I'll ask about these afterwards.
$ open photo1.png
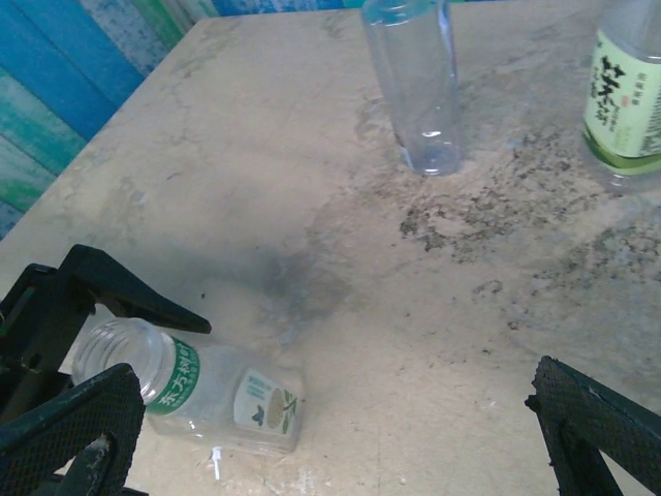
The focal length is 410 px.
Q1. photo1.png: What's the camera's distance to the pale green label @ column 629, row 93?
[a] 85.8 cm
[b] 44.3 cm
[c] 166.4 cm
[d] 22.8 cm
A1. d

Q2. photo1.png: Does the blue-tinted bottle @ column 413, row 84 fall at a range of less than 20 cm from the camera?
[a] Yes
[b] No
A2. b

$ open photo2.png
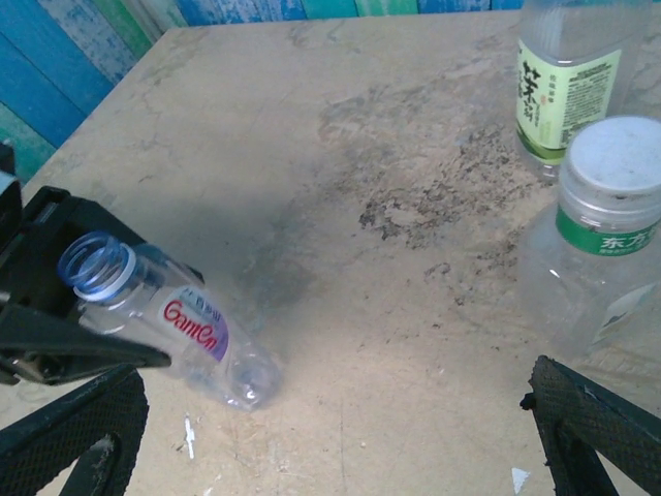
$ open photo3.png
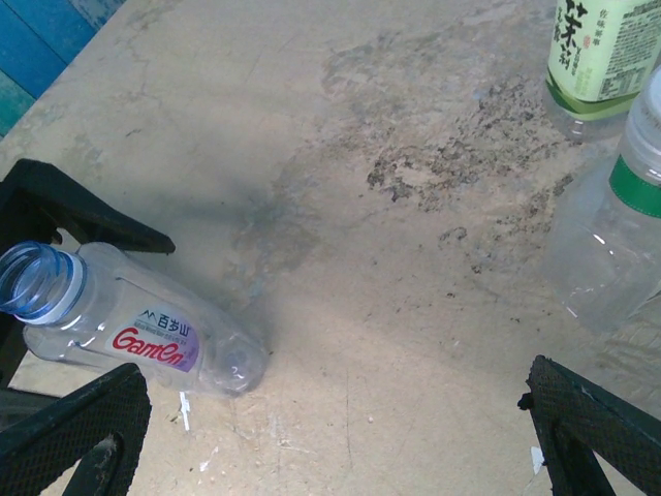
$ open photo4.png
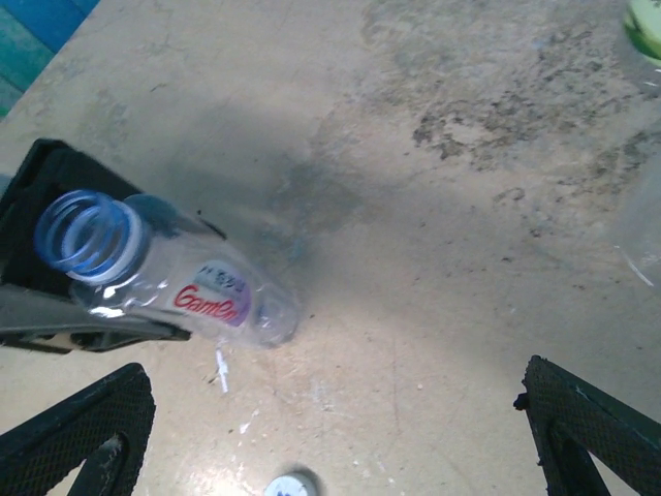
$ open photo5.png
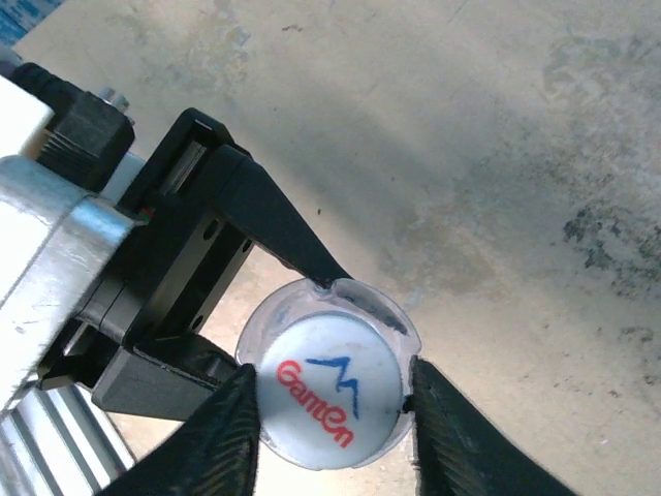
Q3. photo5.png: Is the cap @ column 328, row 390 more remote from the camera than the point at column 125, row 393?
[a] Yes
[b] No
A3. b

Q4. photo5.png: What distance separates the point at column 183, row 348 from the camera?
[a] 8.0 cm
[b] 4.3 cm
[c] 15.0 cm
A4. c

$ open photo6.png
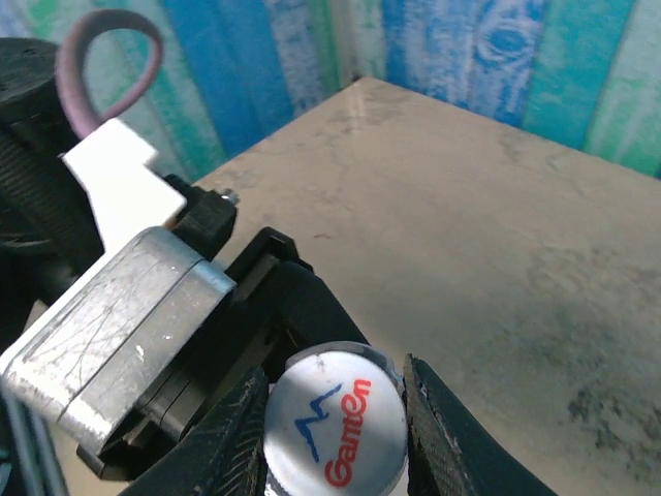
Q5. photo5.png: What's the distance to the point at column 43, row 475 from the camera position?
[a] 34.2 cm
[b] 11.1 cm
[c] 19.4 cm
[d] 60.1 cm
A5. a

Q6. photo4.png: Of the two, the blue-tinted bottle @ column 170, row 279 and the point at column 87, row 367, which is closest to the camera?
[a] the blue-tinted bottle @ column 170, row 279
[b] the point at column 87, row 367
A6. a

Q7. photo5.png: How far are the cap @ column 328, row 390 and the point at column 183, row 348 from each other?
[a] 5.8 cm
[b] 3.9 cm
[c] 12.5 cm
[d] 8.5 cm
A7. d

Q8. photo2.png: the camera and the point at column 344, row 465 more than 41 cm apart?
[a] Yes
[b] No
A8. b

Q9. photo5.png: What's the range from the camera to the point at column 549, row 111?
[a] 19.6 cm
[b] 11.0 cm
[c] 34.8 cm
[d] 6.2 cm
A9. c

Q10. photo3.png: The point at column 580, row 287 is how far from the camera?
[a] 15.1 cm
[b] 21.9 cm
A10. b

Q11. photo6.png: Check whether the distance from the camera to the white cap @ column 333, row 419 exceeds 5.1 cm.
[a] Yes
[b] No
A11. a

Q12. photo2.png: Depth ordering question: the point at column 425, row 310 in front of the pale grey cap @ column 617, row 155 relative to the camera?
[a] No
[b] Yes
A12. a

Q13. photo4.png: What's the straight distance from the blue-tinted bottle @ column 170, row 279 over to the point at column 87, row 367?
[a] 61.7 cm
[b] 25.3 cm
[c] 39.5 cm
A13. b

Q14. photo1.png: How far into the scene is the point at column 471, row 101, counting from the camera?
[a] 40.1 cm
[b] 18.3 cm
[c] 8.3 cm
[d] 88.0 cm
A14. a

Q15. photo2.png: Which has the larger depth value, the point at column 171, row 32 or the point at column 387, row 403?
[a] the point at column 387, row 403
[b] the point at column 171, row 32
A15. b

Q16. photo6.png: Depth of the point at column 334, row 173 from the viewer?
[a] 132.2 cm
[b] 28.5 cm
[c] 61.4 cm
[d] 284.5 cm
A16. c

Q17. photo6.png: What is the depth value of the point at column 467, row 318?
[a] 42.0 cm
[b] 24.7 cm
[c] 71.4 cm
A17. a

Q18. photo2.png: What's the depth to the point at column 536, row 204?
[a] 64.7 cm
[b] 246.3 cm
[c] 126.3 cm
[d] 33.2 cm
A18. d

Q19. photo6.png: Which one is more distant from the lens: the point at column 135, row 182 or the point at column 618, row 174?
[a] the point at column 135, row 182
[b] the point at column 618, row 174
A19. b

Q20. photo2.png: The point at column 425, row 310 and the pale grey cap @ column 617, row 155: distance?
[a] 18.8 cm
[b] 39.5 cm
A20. a

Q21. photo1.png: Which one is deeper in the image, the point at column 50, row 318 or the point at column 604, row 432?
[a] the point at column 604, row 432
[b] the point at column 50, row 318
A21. b

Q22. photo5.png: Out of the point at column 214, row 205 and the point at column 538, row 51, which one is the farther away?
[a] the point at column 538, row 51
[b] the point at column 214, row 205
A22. a

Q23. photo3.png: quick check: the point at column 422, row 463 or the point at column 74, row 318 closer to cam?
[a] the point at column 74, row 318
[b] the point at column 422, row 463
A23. a

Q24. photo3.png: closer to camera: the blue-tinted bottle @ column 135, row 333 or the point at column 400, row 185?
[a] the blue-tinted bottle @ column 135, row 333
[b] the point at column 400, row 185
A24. a

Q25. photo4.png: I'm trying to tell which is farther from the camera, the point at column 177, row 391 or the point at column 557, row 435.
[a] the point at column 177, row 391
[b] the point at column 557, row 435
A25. a

